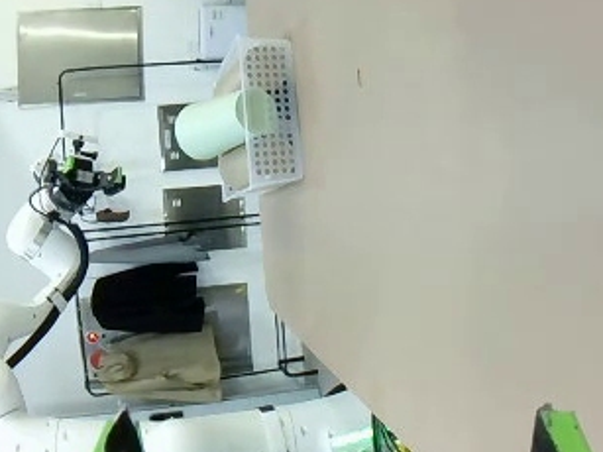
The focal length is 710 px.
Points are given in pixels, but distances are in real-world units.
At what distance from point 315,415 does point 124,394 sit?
3.301 m

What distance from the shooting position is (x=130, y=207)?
4105 millimetres

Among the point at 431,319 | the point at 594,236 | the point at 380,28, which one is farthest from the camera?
the point at 380,28

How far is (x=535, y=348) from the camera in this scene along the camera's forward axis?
1.397 ft

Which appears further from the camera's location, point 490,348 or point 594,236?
point 490,348

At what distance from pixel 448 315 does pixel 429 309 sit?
0.131ft

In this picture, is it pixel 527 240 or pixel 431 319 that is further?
pixel 431 319

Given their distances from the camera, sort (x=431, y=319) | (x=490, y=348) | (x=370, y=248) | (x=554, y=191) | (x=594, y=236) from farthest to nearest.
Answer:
(x=370, y=248)
(x=431, y=319)
(x=490, y=348)
(x=554, y=191)
(x=594, y=236)

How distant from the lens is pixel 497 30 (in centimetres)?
43.3

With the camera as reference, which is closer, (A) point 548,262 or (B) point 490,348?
(A) point 548,262

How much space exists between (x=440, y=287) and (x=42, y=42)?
3.941 metres

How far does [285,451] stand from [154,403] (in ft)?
10.809

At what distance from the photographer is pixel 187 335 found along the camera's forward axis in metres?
4.236

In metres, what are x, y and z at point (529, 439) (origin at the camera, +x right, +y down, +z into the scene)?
(0.149, 0.141, 0.440)

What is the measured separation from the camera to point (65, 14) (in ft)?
13.062

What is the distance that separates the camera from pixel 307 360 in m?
4.490

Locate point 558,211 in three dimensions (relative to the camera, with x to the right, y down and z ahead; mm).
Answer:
(147, -8, 391)

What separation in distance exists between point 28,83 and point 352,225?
368.2cm

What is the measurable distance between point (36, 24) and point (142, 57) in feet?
2.243

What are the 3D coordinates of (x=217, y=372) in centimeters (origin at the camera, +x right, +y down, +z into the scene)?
(-51.1, 88.0, 422.0)

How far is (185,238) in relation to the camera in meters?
4.195

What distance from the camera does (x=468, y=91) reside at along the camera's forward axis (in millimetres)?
482

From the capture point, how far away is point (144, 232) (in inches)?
162.78
